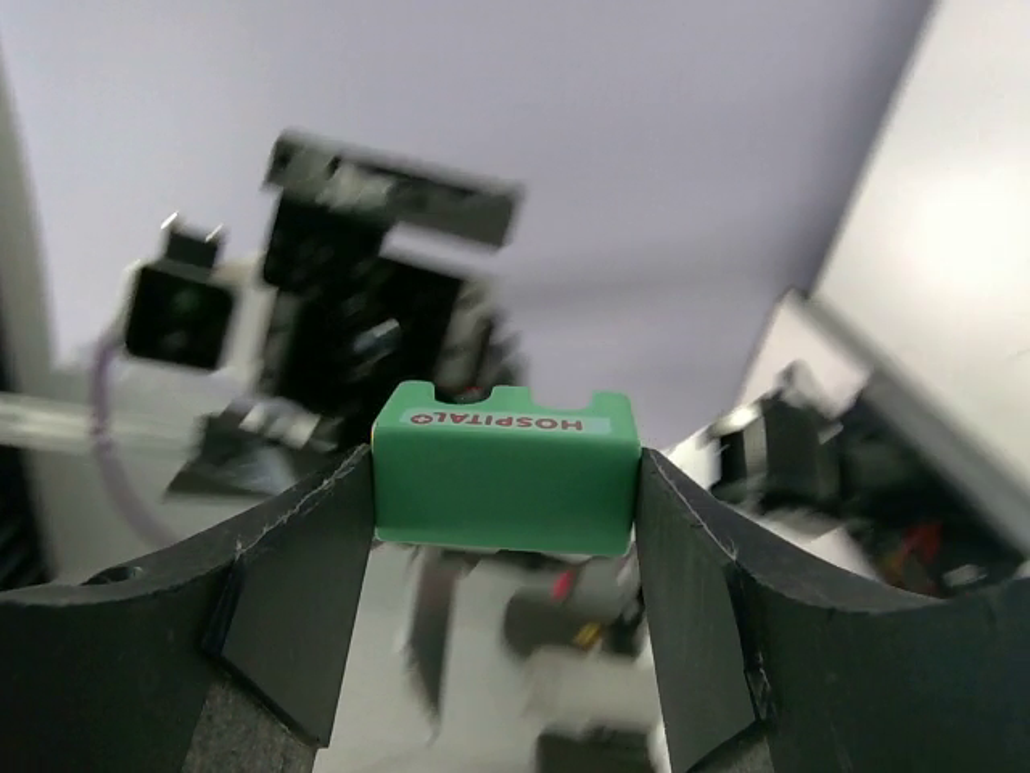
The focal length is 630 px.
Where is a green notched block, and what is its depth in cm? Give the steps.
Location: (506, 474)
Edge pixels: (500, 548), (509, 387)
Apparent size = sqrt((509 - 500)^2 + (548 - 387)^2) = 161 px
Actual size ≈ 3.9 cm
Depth = focal length * actual size / apparent size = 630 * 3.9 / 161 = 15.3 cm
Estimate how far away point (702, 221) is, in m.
0.67
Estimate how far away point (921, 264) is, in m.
0.48
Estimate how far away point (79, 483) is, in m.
0.83
